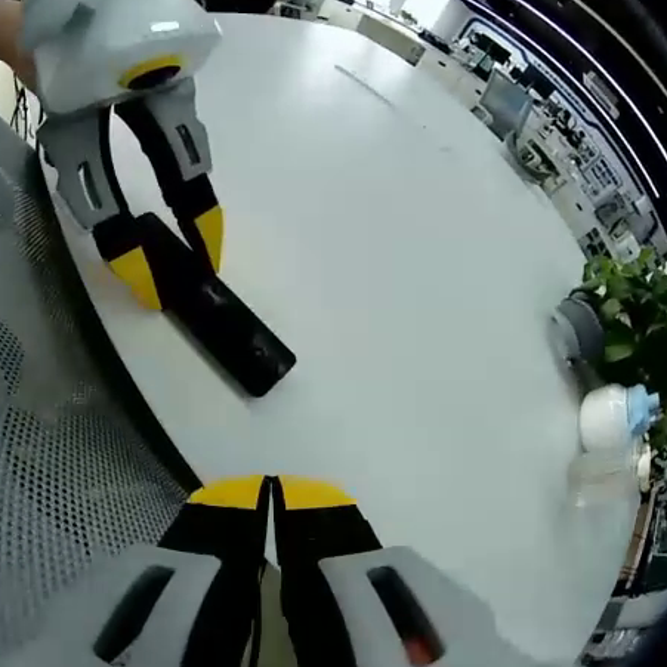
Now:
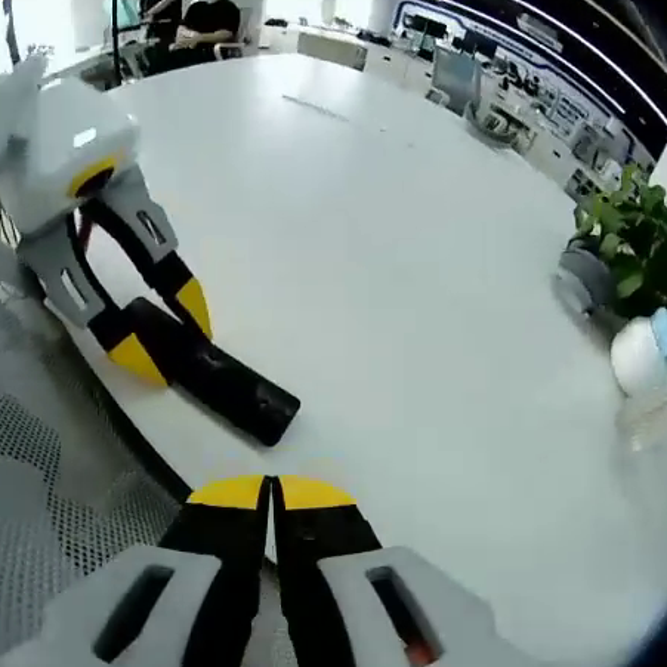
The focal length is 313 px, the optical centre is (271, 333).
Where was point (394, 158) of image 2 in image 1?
[429, 157]
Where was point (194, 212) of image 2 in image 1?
[225, 146]
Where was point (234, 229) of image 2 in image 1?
[262, 174]
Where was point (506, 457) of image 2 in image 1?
[470, 468]
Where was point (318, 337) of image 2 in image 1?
[323, 301]
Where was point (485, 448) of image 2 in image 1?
[454, 454]
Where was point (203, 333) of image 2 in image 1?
[211, 265]
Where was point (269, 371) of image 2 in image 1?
[269, 321]
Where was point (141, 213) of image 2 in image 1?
[181, 128]
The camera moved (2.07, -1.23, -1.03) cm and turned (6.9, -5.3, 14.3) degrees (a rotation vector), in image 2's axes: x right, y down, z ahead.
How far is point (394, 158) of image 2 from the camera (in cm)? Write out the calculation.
Same point in image 1: (429, 157)
Lens distortion: too large to triangulate
Estimated depth ≈ 41.7 cm
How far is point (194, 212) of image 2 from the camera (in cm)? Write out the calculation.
Same point in image 1: (225, 146)
Lens distortion: too large to triangulate
Estimated depth ≈ 31.1 cm
